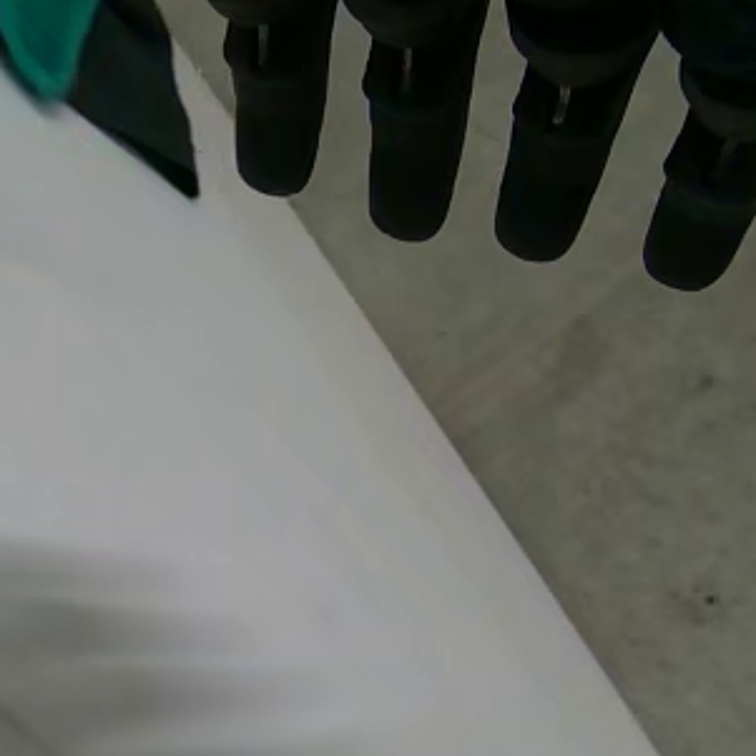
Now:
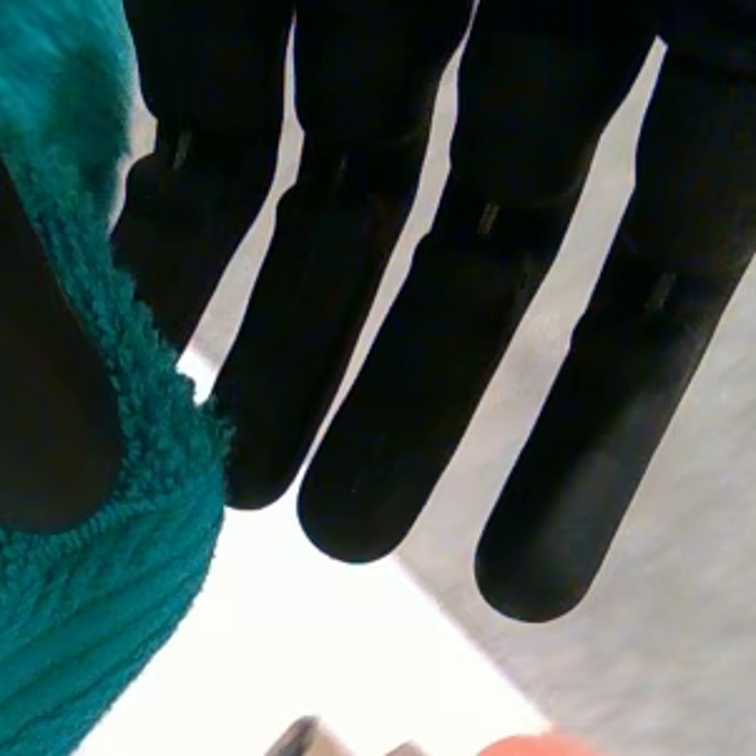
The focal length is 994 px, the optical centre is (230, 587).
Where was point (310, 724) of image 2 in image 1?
out of view
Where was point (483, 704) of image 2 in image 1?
out of view
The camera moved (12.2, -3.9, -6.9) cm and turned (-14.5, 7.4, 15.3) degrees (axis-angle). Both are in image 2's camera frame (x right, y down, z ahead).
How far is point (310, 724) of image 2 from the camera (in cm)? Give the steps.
In image 1: out of view, so can't triangulate
Depth ≈ 45.5 cm
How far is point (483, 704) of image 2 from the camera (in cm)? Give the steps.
In image 1: out of view, so can't triangulate
Depth ≈ 64.3 cm
